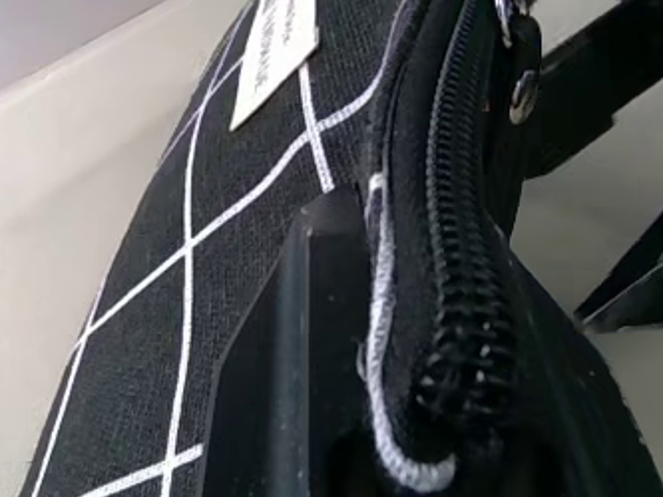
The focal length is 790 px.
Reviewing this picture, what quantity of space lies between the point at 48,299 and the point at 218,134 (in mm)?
81

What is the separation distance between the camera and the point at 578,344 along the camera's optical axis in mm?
71

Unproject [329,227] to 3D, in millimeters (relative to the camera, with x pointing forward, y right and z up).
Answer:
(78, 0, 2)

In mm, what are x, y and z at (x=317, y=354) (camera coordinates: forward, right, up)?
(67, -1, -9)

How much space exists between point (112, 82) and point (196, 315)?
17.7 cm

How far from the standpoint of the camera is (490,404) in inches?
2.48

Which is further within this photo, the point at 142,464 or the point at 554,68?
the point at 554,68

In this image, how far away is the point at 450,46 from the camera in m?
0.09

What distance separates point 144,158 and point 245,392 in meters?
0.19

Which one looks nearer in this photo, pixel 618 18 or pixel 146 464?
pixel 146 464

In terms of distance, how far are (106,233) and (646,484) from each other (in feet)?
0.59

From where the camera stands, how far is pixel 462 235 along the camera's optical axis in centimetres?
7.0

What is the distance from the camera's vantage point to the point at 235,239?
0.404 ft

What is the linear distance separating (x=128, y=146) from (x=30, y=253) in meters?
0.06

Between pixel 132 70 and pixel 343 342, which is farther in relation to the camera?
pixel 132 70

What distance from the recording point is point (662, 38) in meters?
0.20

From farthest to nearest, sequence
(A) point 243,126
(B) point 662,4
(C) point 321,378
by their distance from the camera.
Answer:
(B) point 662,4 → (A) point 243,126 → (C) point 321,378

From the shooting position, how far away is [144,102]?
10.52 inches

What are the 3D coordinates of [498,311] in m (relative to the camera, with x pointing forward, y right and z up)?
(0.066, 0.014, -0.005)

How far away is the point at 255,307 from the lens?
7.5 cm

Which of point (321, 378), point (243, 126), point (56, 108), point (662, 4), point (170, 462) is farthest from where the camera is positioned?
point (56, 108)

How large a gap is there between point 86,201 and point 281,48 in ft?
0.36

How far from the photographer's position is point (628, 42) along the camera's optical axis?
0.20 m
